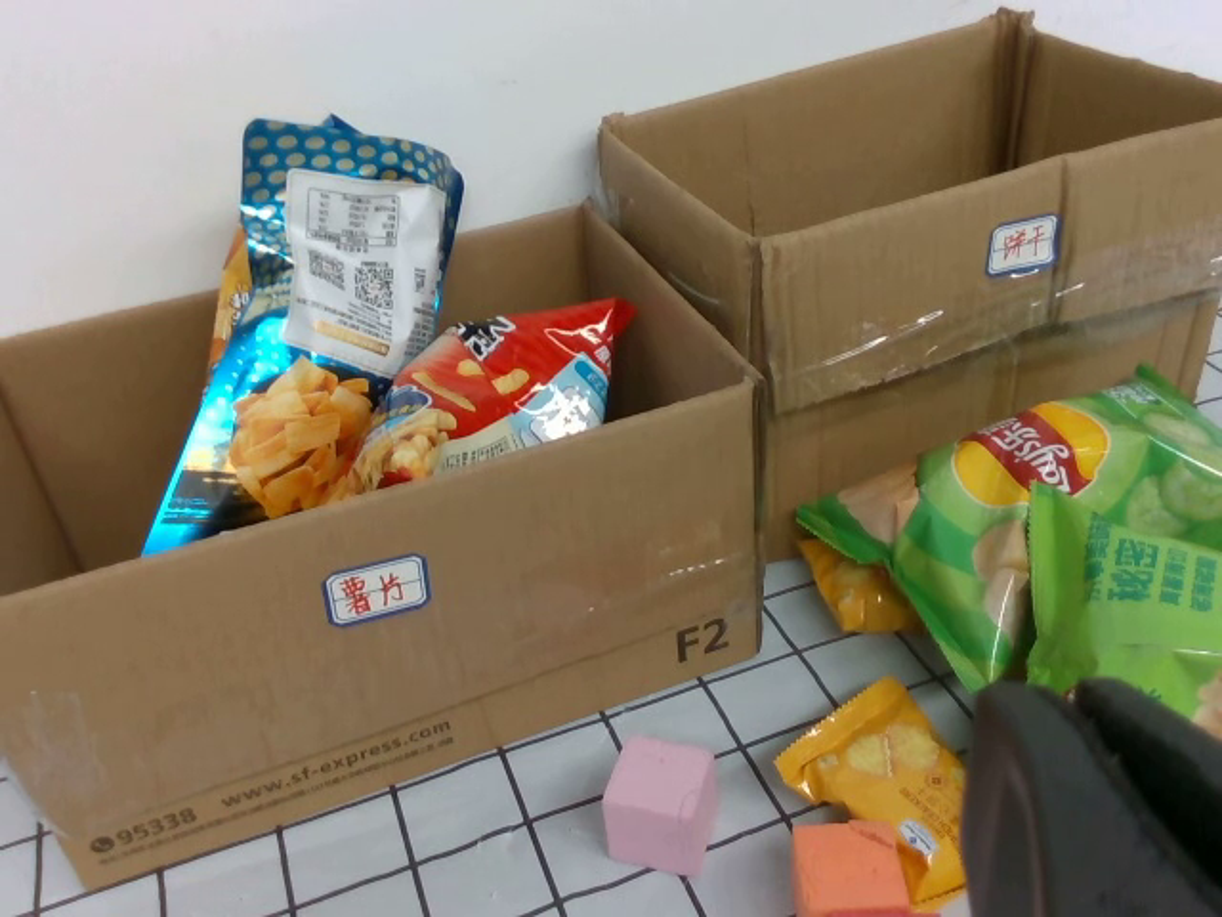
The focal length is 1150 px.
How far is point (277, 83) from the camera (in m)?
0.557
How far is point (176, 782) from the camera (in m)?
0.452
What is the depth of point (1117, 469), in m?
0.483
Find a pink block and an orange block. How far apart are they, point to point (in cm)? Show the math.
Pink block: pixel (659, 801), depth ≈ 44.2 cm
Orange block: pixel (846, 864), depth ≈ 40.8 cm
Difference across the image ≈ 6.5 cm
Depth difference = 44.2 − 40.8 = 3.4 cm
Total distance = √(difference across the image² + depth difference²) = √(6.5² + 3.4²) = 7.3 cm
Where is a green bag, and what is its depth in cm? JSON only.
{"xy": [1127, 602], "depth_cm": 41.9}
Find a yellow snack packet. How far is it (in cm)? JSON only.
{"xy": [875, 759], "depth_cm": 45.3}
